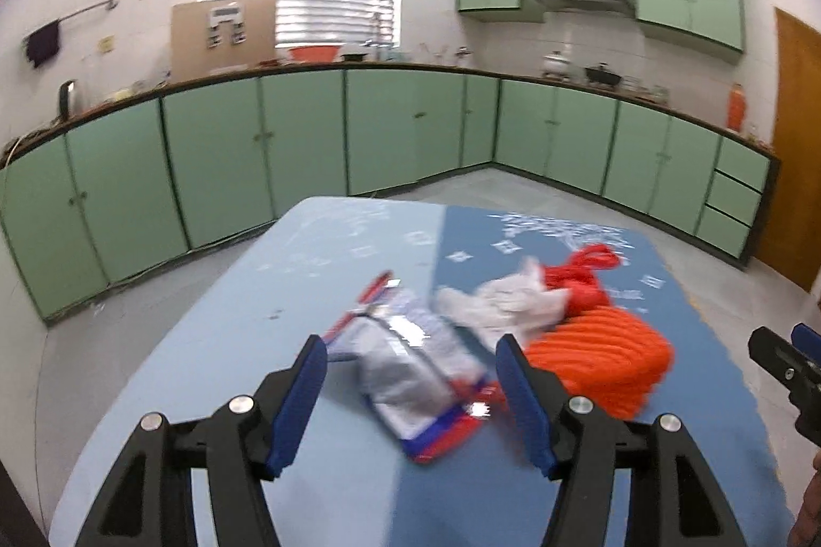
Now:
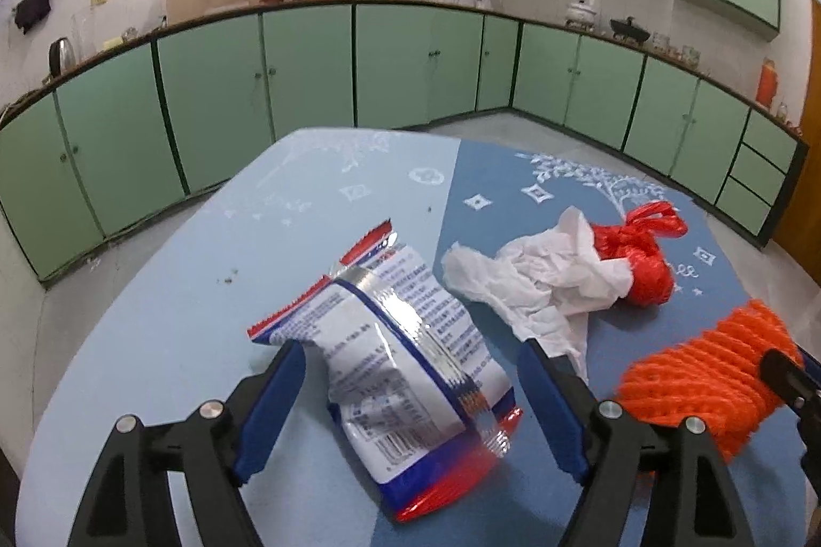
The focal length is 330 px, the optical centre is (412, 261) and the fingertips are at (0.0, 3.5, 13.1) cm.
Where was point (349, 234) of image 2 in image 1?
[361, 281]
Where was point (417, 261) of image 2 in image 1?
[415, 298]
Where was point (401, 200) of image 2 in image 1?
[399, 257]
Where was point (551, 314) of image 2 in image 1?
[512, 330]
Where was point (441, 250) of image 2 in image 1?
[431, 291]
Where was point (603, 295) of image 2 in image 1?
[547, 316]
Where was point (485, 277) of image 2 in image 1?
[465, 308]
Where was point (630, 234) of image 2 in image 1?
[573, 270]
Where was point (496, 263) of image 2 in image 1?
[472, 298]
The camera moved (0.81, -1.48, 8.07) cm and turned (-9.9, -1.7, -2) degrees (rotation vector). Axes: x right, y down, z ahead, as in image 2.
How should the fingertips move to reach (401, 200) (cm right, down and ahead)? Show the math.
In image 1: (399, 257)
Lens distortion: small
Without the rotation = (399, 257) rotated by (9.9, 1.7, 2) degrees = (410, 199)
Parallax in x = 410 − 401 = 9 px, too small to triangulate
Depth ≈ 27.0 cm
Right of the camera = (x − centre x) × depth / focal length = (401 − 412) × 27.0 / 330 = -0.9 cm
Down from the camera = (y − centre y) × depth / focal length = (200 − 261) × 27.0 / 330 = -5.0 cm
Offset = (right, down, depth) − fingertips = (-0.9, -5.0, 27.0) − (0.0, 3.5, 13.1) = (-0.9, -8.5, 13.9) cm
Between the fingers? no
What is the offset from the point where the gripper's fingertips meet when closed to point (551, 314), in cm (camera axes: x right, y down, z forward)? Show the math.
In image 1: (512, 330)
Lens distortion: small
Without the rotation = (512, 330) rotated by (9.9, 1.7, 2) degrees = (519, 276)
Parallax in y = 276 − 314 = -38 px
Pixels from centre = 276 − 261 = 15 px
Depth = (focal length × move down − pixels from centre × move ahead) / parallax = (330 × (-1.48) − 15 × 8.07) / (-38) = (-488.4 − 121.05) / (-38) = -609.45 / (-38) = 16.0 cm
Right of the camera ≈ 7.3 cm
Down from the camera ≈ 2.8 cm
Offset = (right, down, depth) − fingertips = (7.3, 2.8, 16.0) − (0.0, 3.5, 13.1) = (7.3, -0.7, 2.9) cm
Between the fingers? no
